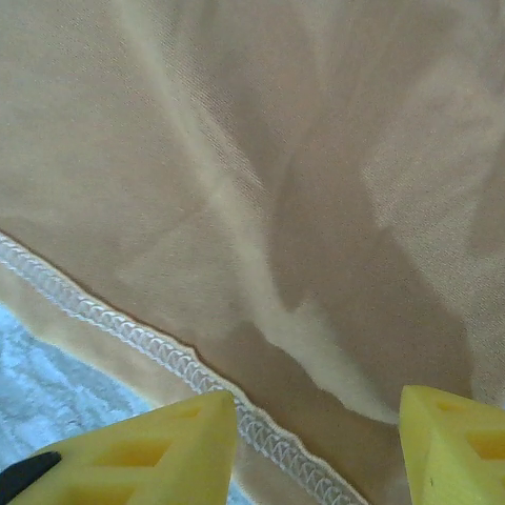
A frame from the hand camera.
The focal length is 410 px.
(1) Up or down, and how much, to bring the fingers in line with the cloth at pixel (x=346, y=200) in the wrist camera picture?
Solution: 3.9 centimetres up
(2) The stitched hem at pixel (x=274, y=442) - up or down from the tool axis in the wrist image?
Solution: Down
(3) With respect to the gripper, is the stitched hem at pixel (x=274, y=442) located on the left or on the right?
Solution: Left
